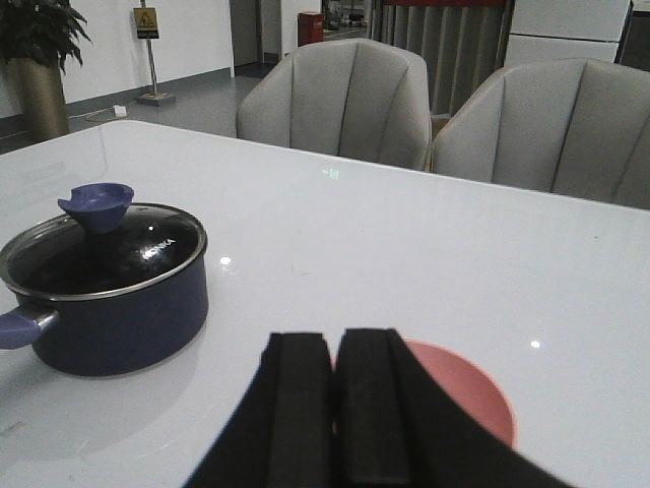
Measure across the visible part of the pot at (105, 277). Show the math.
Real size ≈ 16.8 cm
Opposite edges: (104, 183), (104, 374)
Size in the image = 374 − 183 = 191 px
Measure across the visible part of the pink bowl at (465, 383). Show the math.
Real size ≈ 8.9 cm
Opposite edges: (426, 342), (515, 432)
Size in the image = √((515 − 426)² + (432 − 342)²) = 127 px
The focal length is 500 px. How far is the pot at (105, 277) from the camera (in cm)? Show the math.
Distance from the camera = focal length × real size ÷ size in the image = 500 × 16.8 ÷ 191 = 44.0 cm
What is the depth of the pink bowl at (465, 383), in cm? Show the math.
Distance from the camera = focal length × real size ÷ size in the image = 500 × 8.9 ÷ 127 = 35.0 cm
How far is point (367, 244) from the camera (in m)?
0.65
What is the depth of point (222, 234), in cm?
67.2
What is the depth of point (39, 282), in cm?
39.7
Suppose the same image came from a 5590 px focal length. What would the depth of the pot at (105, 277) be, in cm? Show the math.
Distance from the camera = focal length × real size ÷ size in the image = 5590 × 16.8 ÷ 191 = 491.7 cm
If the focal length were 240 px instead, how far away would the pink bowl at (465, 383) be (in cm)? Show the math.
Distance from the camera = focal length × real size ÷ size in the image = 240 × 8.9 ÷ 127 = 16.8 cm
